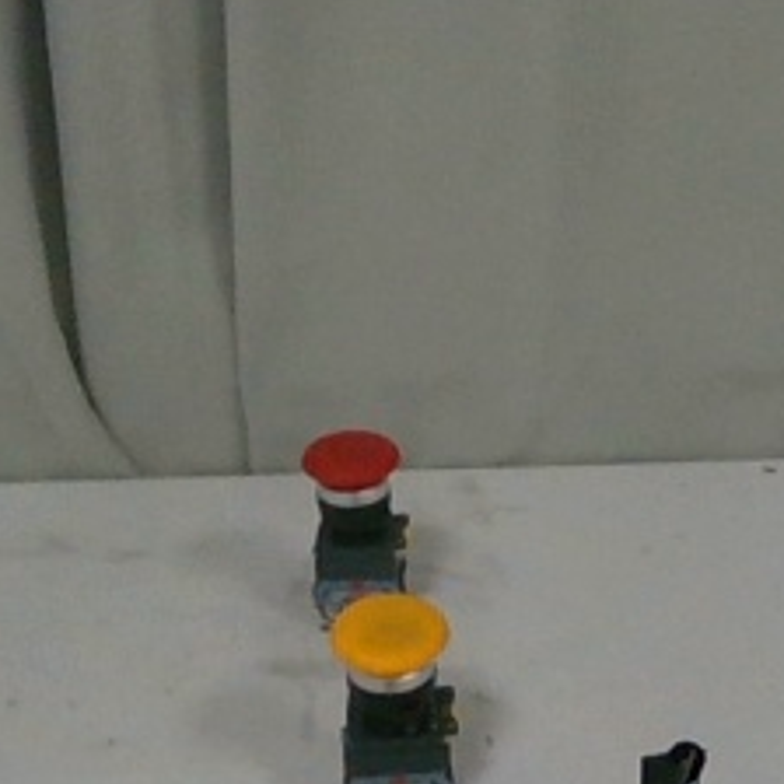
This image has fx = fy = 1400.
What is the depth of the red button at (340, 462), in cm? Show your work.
Real span ≈ 3.6 cm
Endpoints: (302, 462), (397, 462)
Span in the image = 397 - 302 = 95 px
Depth = focal length × real span / span in the image = 1400 × 3.6 / 95 = 53.1 cm
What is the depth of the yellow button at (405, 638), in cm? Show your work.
Real span ≈ 3.6 cm
Endpoints: (334, 638), (446, 638)
Span in the image = 446 - 334 = 112 px
Depth = focal length × real span / span in the image = 1400 × 3.6 / 112 = 45.0 cm
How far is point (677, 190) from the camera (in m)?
0.58
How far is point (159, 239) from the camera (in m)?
0.59
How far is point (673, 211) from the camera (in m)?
0.59
